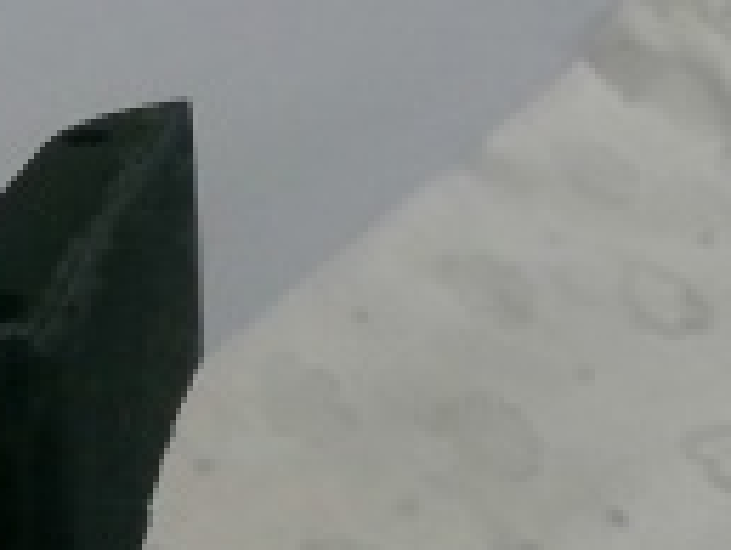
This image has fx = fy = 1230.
what depth is the surface at column 274, row 65 at
(Unit: mm) No need to be exact.
275

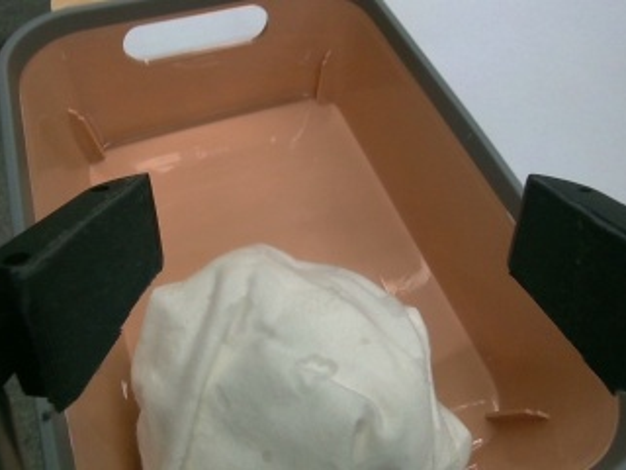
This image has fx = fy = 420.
what depth is the surface at column 538, row 118 at
(Unit: mm) No need to be exact.
326

